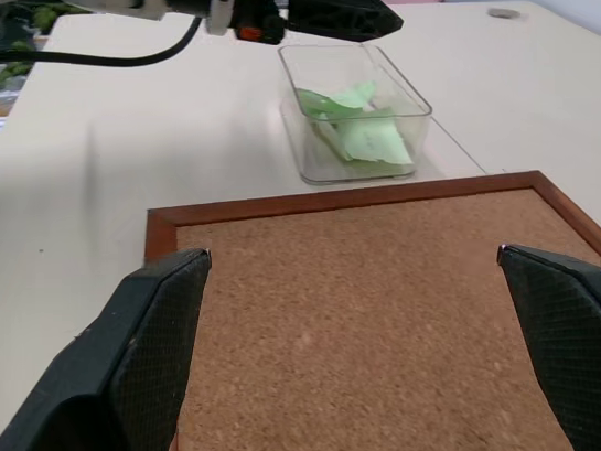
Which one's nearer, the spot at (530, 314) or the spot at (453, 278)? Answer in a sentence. Between the spot at (530, 314) and the spot at (453, 278), the lens is nearest to the spot at (530, 314).
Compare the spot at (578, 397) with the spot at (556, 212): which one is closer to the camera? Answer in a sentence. The spot at (578, 397) and the spot at (556, 212) differ in depth, and the closer of them is the spot at (578, 397).
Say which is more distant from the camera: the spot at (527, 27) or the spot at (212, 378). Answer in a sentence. In this photo, of the spot at (527, 27) and the spot at (212, 378), the more distant one is the spot at (527, 27).
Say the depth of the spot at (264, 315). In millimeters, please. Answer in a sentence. From where the picture was taken, the spot at (264, 315) is about 229 millimeters away.
